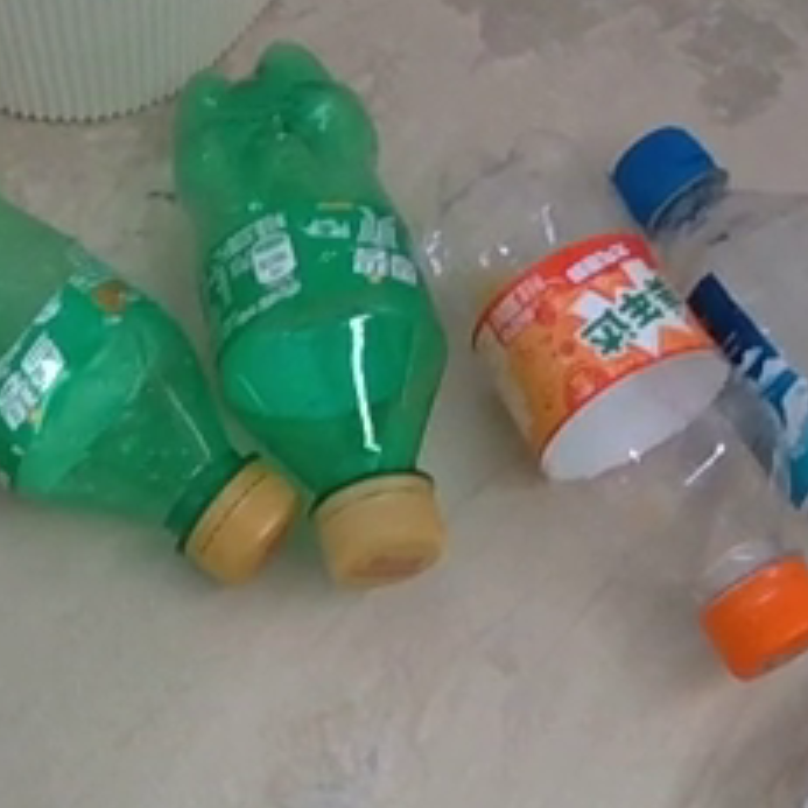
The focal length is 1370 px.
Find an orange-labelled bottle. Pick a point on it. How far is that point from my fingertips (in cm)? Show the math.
Where the fingertips would meet: at (417, 751), depth ≈ 9.4 cm
Orange-labelled bottle: at (592, 348), depth ≈ 35.2 cm
Ahead = object depth − fingertip depth = 35.2 − 9.4 = 25.8 cm
Right of the fingertips ≈ 4.7 cm
Down from the fingertips ≈ -1.0 cm
Distance = √(ahead² + right² + down²) = √(25.8² + 4.7² + (-1.0)²) = 26.2 cm
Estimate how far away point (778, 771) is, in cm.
34.5
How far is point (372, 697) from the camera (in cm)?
34.7
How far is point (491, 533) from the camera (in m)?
0.378
